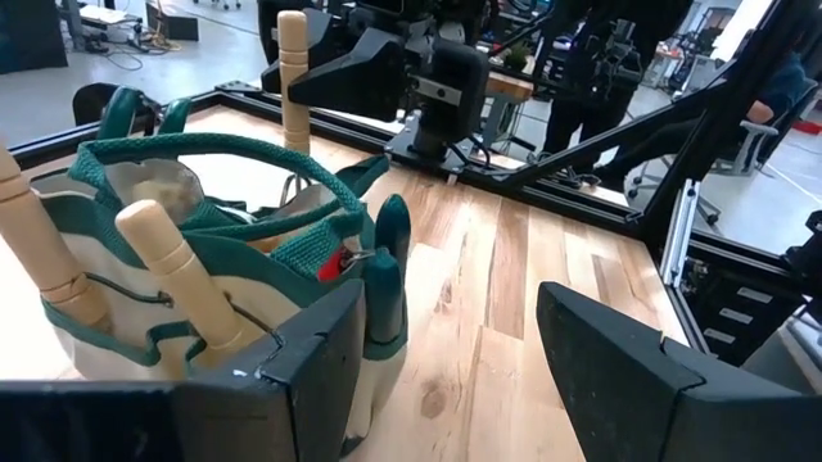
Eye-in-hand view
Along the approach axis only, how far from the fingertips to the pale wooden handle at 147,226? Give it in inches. 1 in
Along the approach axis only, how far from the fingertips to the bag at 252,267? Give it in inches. 2 in
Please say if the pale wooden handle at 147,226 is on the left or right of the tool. left
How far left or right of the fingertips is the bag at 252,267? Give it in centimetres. left 7 cm
